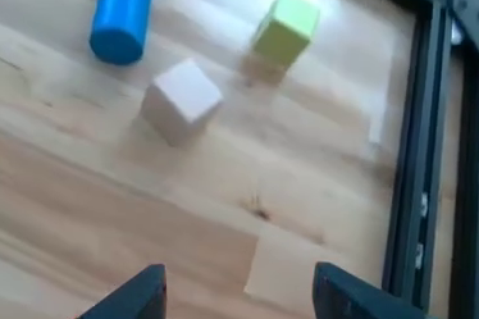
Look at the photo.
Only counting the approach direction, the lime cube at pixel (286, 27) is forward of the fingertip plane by 18.9 centimetres.
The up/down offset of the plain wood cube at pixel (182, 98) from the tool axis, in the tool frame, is 3.4 centimetres up.
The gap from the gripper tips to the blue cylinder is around 18.0 centimetres.
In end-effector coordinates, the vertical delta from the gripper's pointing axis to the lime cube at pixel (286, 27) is 7.1 centimetres up.
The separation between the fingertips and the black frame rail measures 23.1 centimetres.
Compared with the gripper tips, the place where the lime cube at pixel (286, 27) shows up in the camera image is higher.
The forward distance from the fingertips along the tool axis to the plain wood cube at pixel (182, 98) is 13.0 centimetres.
